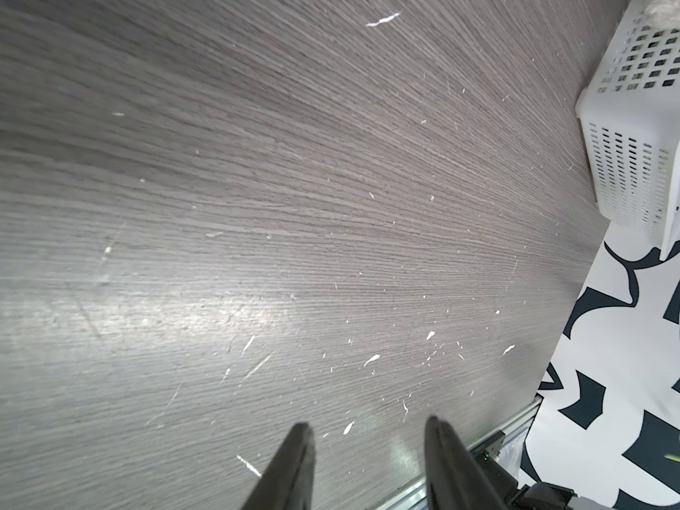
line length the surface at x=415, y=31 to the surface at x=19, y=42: 167 millimeters.
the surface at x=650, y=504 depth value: 585 millimeters.
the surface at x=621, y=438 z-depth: 623 millimeters.
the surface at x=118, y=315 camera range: 142 millimeters.
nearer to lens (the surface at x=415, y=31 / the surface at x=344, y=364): The surface at x=415, y=31.
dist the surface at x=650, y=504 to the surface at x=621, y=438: 107 millimeters.
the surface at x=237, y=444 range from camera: 208 millimeters.
